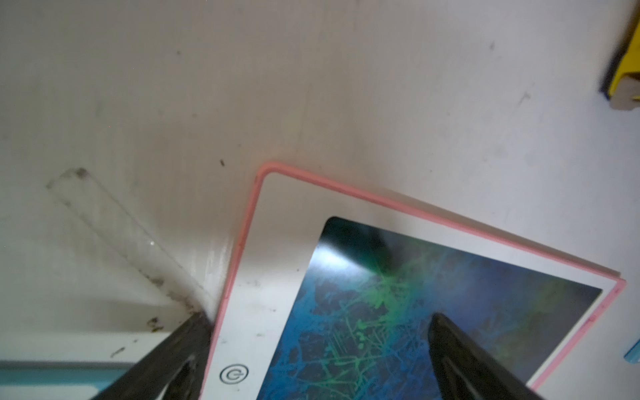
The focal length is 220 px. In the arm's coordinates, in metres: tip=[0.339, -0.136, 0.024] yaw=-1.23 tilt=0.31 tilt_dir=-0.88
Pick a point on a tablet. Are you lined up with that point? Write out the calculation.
Tablet: pixel (347, 267)
Spot straight below the gripper: (312, 306)
Gap right in the image ≈ 0.017 m
Gap up in the image ≈ 0.017 m
Image right, in the arm's axes = (cos(yaw), sin(yaw)) = (cos(-1.23), sin(-1.23)) = (0.334, -0.942)
Image up, in the arm's axes = (-sin(yaw), cos(yaw)) = (0.942, 0.334)
Move = gap right × image right + gap up × image up = 0.017 × (0.334, -0.942) + 0.017 × (0.942, 0.334) = (0.022, -0.010) m
Target = tip + move = (0.339, -0.136) + (0.022, -0.010) = (0.361, -0.146) m
Length of the move = √(0.022² + (-0.010)²) = 0.024 m
Lined up (within 0.02 m)? 0.024 ≥ 0.02, so no
